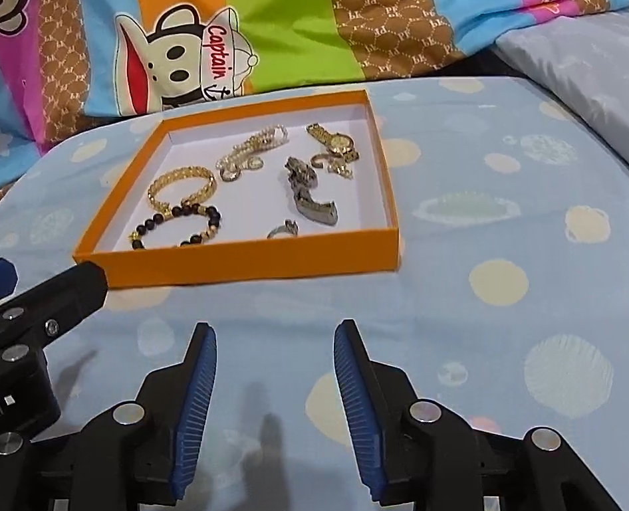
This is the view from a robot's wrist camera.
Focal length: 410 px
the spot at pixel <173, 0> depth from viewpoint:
48.7 cm.
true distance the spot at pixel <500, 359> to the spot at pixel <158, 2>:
59.8 cm.
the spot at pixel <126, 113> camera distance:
53.4 cm.
